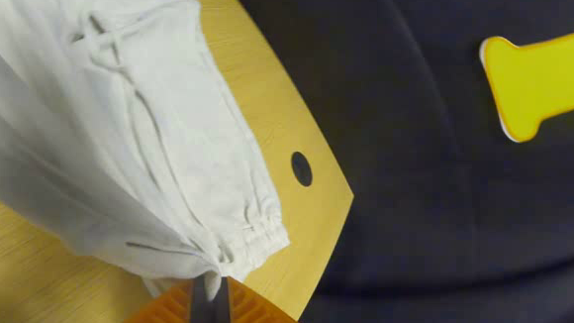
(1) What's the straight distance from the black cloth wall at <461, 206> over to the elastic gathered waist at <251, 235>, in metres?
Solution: Around 0.338 metres, point to point.
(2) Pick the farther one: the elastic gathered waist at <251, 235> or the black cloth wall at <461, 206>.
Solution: The black cloth wall is deeper.
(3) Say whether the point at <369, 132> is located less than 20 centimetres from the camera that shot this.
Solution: No
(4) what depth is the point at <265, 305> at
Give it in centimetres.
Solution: It's 11.2 centimetres away.
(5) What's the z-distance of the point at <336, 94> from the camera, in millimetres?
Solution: Somewhere near 469 millimetres.
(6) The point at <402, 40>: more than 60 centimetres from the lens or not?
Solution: No
